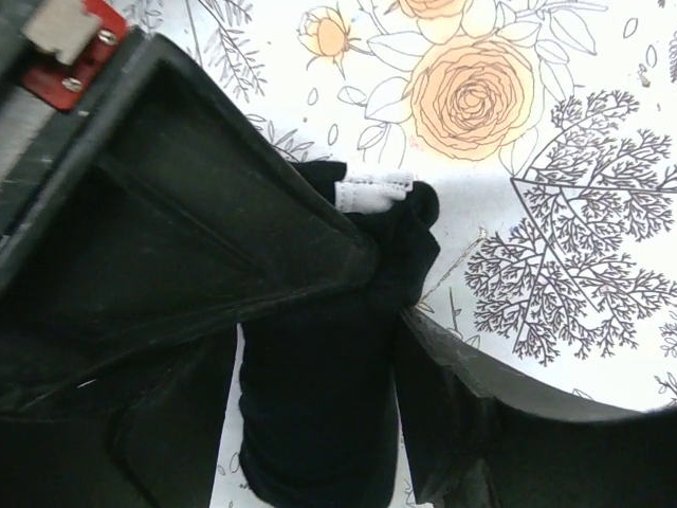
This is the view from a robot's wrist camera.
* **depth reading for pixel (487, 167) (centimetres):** 15.0
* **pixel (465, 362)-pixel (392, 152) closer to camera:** pixel (465, 362)
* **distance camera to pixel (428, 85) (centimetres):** 15.2
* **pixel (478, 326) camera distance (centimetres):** 15.6
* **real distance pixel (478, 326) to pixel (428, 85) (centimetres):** 8.2
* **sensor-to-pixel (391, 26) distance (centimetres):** 15.3
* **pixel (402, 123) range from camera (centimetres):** 15.6
